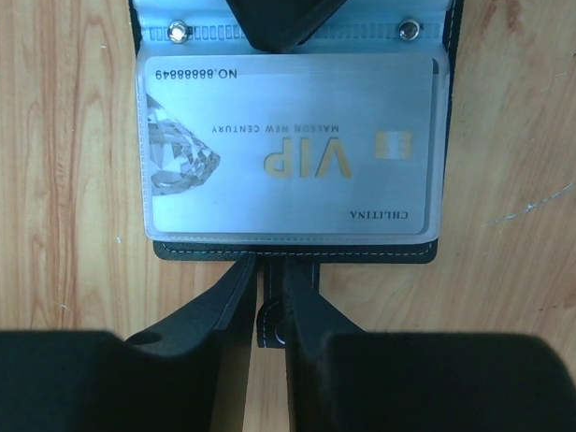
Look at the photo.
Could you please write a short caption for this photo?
A silver VIP card sits in a clear sleeve of a dark stitched holder on a wooden surface, with black gripper parts in view.

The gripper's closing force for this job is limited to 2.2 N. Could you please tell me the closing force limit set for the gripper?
The gripper's closing force is limited to 2.2 N.

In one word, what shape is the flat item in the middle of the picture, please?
Rectangular

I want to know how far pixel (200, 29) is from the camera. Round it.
12 cm.

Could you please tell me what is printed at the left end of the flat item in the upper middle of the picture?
It is a picture of a cut gemstone that looks like a diamond.

